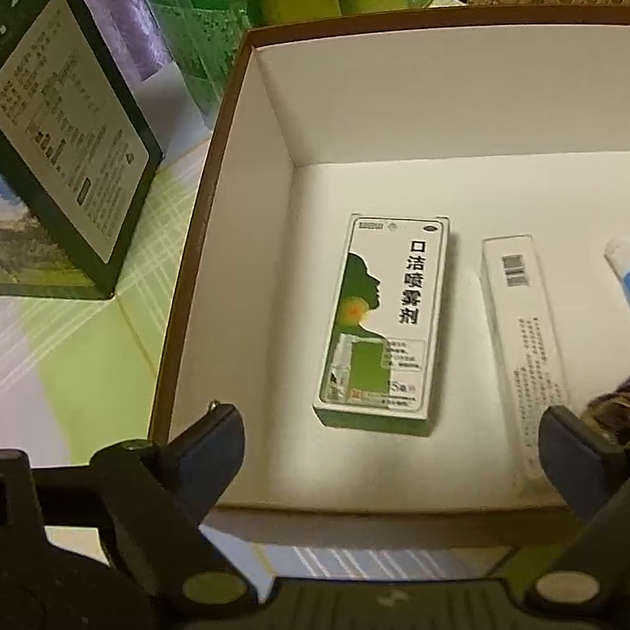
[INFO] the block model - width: not visible
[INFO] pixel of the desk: 28,372
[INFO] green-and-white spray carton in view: yep
